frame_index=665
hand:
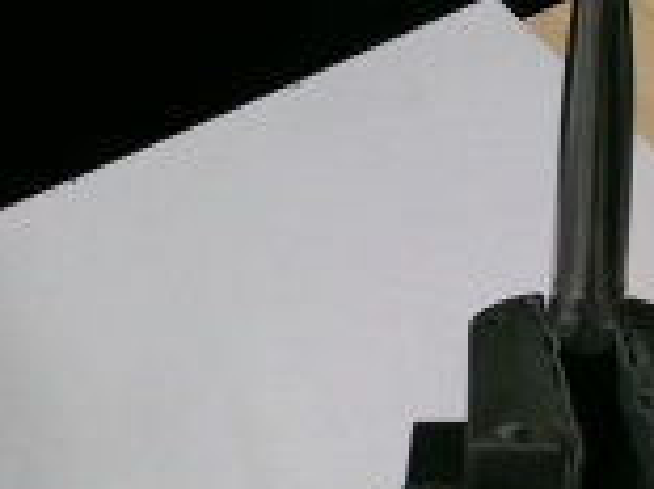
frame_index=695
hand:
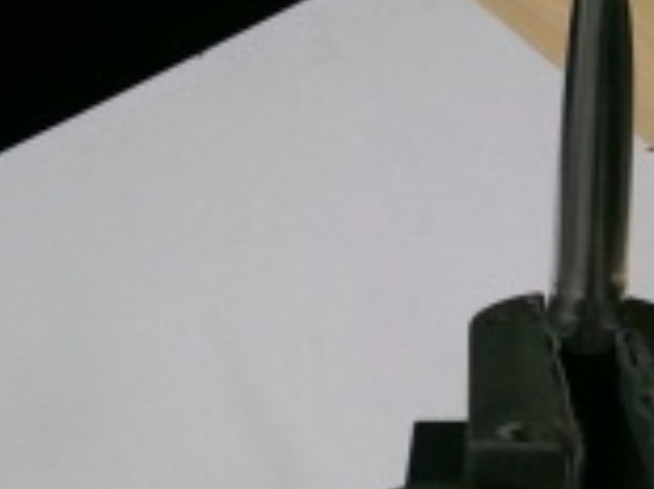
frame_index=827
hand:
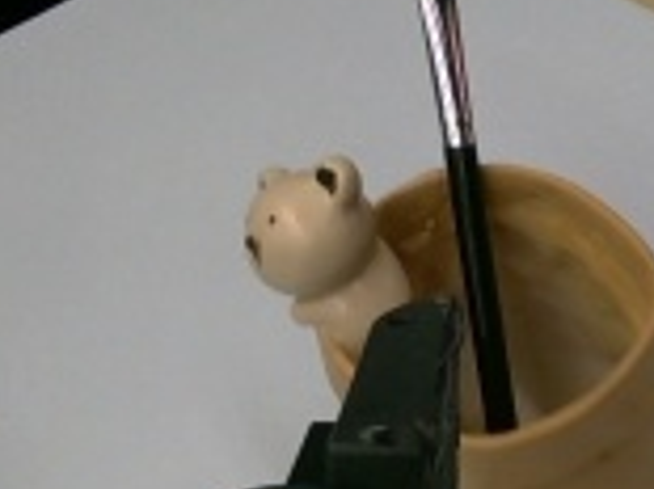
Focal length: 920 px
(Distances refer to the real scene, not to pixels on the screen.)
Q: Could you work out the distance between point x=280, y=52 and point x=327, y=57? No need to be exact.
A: Point x=280, y=52 and point x=327, y=57 are 26mm apart.
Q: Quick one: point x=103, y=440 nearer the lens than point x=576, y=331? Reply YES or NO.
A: NO
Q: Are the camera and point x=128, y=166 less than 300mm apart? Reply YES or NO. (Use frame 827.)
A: NO
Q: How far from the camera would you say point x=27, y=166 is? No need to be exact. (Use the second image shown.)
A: The camera sees point x=27, y=166 at a depth of 460mm.
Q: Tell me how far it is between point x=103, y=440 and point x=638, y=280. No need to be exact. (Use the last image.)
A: From point x=103, y=440 to point x=638, y=280 it is 183mm.
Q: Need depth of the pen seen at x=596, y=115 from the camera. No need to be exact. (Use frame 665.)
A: The estimated depth of the pen seen at x=596, y=115 from the camera is 92mm.
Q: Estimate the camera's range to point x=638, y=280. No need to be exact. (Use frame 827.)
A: The depth at point x=638, y=280 is 182mm.
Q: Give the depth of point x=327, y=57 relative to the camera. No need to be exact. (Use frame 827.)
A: Point x=327, y=57 lies at roughly 407mm from the camera.
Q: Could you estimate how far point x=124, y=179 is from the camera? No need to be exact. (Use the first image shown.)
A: Looking through the camera, point x=124, y=179 is about 497mm away.
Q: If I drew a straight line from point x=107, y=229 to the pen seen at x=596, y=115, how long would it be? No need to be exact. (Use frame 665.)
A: Point x=107, y=229 and the pen seen at x=596, y=115 sit about 403mm from each other.
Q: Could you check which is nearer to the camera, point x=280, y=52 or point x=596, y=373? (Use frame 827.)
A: Of point x=280, y=52 and point x=596, y=373, nearest the camera position is point x=596, y=373.
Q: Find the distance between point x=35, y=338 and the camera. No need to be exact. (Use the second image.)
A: Point x=35, y=338 sits 382mm from the camera.
